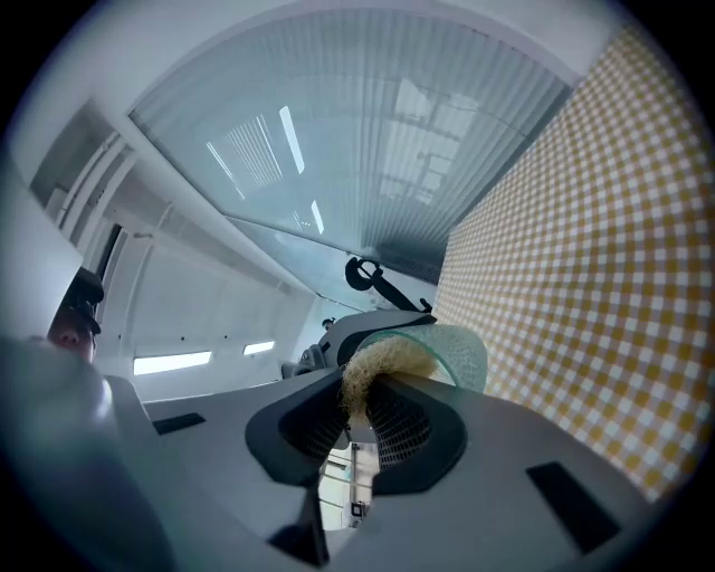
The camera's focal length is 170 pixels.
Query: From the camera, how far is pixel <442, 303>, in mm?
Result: 449
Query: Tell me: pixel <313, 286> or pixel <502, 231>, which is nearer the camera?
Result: pixel <502, 231>
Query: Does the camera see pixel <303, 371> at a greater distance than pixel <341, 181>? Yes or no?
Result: No.
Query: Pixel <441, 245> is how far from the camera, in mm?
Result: 680
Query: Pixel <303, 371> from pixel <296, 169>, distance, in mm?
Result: 662
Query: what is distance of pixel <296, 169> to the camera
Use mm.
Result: 527
